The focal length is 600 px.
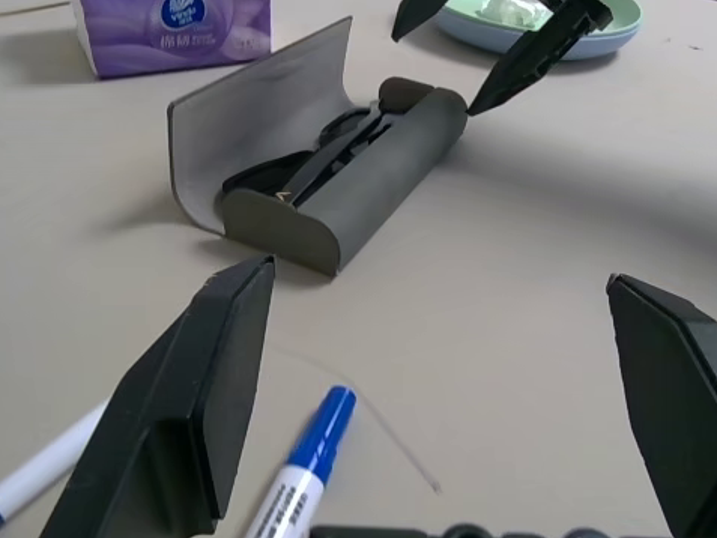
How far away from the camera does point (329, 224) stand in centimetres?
24.4

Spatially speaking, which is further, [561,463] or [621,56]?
[621,56]

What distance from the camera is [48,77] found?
39.3 centimetres

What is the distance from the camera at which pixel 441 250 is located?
27.9 centimetres

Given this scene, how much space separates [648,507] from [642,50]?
1.498 feet

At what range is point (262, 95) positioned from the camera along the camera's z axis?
0.30m

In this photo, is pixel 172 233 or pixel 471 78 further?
pixel 471 78

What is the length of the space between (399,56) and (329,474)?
1.200ft

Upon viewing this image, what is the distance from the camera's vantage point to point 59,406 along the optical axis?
0.20 m

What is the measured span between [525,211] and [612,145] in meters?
0.11

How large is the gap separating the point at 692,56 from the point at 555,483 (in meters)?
0.48

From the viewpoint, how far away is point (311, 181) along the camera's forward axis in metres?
0.27

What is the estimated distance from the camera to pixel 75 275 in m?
0.25

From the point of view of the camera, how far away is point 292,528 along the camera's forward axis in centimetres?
16.0

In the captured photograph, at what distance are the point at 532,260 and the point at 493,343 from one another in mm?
60

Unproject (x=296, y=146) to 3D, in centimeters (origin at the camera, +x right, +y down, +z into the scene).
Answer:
(-3.5, -7.0, 34.0)

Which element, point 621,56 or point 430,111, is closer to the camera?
point 430,111

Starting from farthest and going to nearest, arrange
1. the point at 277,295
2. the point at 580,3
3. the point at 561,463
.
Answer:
the point at 580,3 → the point at 277,295 → the point at 561,463

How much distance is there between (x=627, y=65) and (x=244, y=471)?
0.46 m

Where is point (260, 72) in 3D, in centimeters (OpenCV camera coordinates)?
(-4.9, -9.8, 29.5)

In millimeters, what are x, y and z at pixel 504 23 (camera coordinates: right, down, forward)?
(123, -209, 489)

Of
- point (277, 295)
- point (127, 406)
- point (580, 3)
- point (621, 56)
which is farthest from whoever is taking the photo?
point (621, 56)

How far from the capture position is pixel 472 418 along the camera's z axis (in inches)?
8.20
